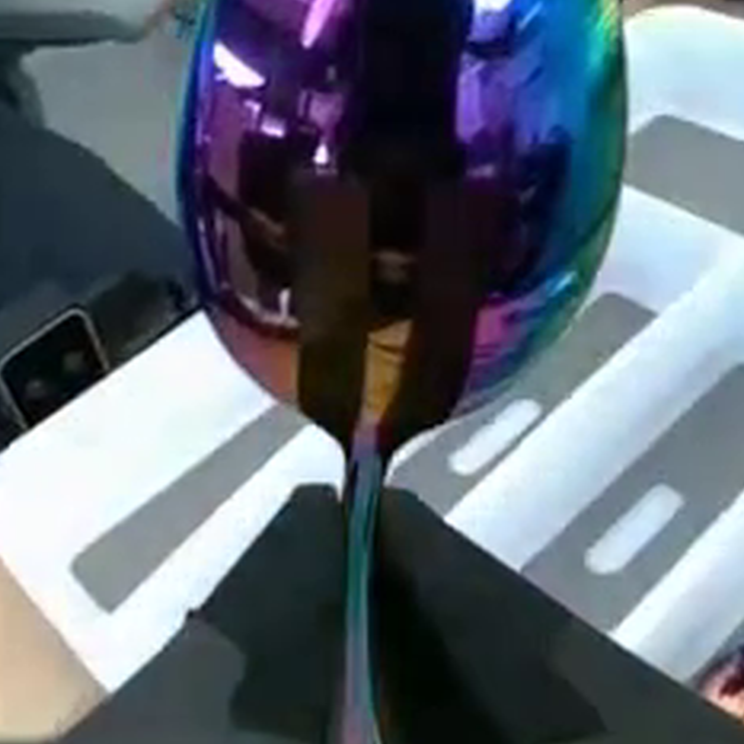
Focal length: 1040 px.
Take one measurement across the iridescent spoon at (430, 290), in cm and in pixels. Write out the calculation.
True size: about 3.6 cm
Edges: (189, 237), (566, 321)
Apparent size = sqrt((566 - 189)^2 + (321 - 237)^2) = 386 px
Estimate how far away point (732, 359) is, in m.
0.374
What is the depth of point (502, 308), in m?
0.094
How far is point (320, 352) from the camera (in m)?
0.096
